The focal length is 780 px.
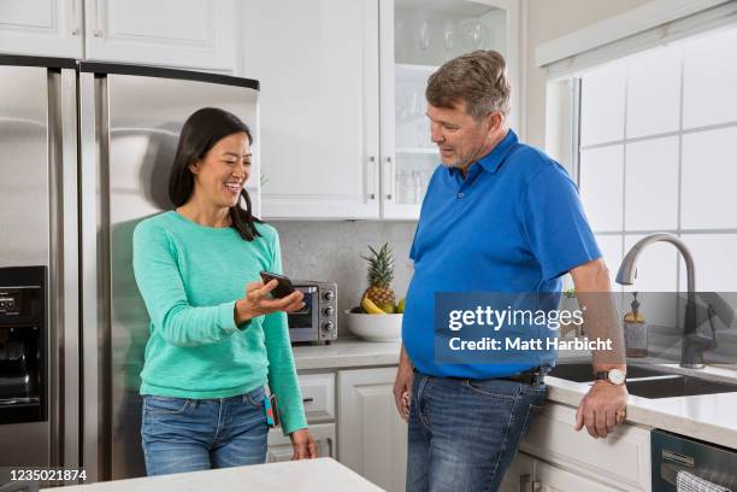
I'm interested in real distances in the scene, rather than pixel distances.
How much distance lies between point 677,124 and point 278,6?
4.77 ft

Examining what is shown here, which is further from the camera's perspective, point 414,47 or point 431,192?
point 414,47

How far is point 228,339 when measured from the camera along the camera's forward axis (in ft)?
5.75

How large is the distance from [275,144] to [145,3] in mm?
649

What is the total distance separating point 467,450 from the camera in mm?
1735

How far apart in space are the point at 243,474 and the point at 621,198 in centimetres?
211

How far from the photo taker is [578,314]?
265 cm

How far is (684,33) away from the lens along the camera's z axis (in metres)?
2.45

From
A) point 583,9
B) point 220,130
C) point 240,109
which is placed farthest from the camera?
point 583,9

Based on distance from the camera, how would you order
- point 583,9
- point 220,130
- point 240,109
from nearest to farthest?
point 220,130 → point 240,109 → point 583,9

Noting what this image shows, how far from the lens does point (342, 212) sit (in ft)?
9.72

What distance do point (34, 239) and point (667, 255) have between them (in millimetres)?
2000

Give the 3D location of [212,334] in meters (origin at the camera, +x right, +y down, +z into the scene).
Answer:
(-0.32, 0.18, 1.61)

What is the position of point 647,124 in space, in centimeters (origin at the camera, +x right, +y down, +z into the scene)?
(99, -43, 278)

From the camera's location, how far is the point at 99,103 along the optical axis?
213 centimetres

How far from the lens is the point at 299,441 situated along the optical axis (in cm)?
186

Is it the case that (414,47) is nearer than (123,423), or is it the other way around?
(123,423)

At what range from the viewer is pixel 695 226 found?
257 centimetres

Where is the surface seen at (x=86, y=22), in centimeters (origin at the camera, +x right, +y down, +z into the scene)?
(-88, -69, 244)

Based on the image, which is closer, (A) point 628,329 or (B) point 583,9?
(A) point 628,329

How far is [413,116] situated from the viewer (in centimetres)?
316

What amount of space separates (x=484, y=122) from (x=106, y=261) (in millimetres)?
1085

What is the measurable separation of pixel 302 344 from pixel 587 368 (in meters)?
1.09
